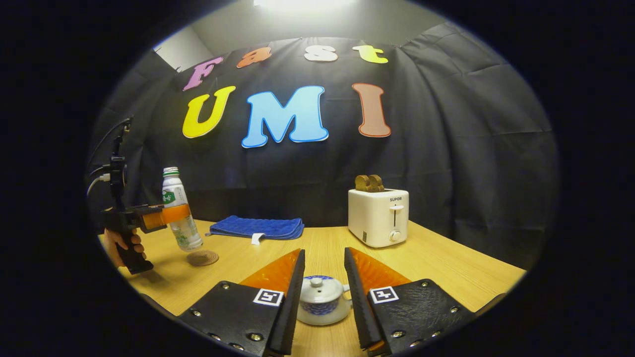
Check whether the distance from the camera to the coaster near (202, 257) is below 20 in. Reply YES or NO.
YES
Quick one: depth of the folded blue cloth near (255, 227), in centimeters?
51.5 cm
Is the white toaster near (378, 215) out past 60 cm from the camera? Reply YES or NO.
NO
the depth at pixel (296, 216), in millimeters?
617 mm
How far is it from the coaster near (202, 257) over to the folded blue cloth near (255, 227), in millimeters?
253 mm
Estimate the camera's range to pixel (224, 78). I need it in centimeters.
58.4 cm
